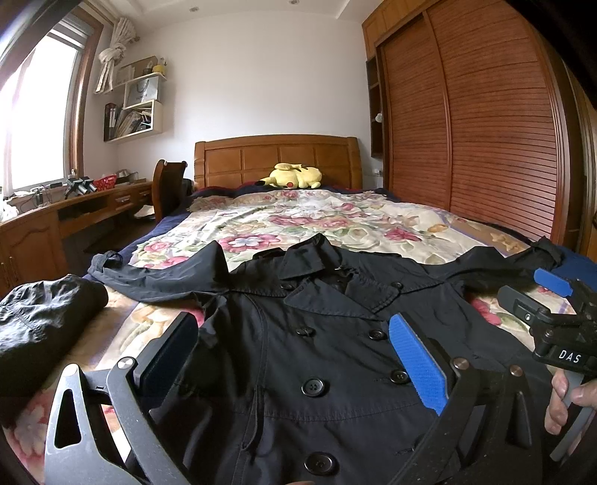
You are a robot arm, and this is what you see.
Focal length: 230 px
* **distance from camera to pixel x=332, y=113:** 1.728 m
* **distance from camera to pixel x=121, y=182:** 1.548 m
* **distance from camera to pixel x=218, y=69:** 1.471 m
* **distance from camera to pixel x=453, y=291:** 0.351 m
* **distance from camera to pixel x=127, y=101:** 1.268 m
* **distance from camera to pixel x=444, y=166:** 1.030 m
